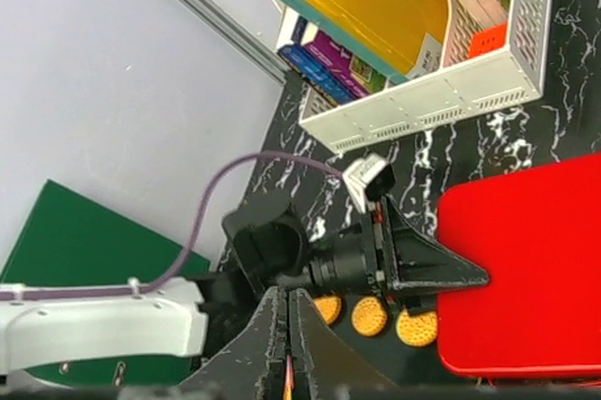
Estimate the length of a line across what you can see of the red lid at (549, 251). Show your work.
Real size: about 18.2 cm
Opposite edges: (533, 169), (575, 376)
Size in the image = sqrt((575 - 533)^2 + (376 - 169)^2) = 211 px
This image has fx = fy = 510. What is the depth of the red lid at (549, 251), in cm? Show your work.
Depth = focal length * real size / size in the image = 510 * 18.2 / 211 = 44.0 cm
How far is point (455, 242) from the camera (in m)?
0.48
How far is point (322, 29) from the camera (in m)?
0.60
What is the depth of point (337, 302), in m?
0.66
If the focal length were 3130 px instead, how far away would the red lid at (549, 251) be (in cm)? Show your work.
Depth = focal length * real size / size in the image = 3130 * 18.2 / 211 = 270.0 cm
